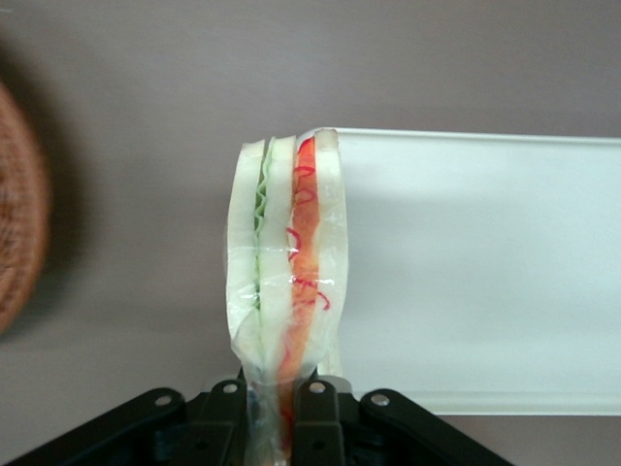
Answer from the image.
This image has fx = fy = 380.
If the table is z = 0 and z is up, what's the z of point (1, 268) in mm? 23 mm
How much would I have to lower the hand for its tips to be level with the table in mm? 168 mm
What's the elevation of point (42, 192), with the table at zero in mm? 56 mm
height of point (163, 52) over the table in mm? 0 mm
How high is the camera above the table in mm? 312 mm
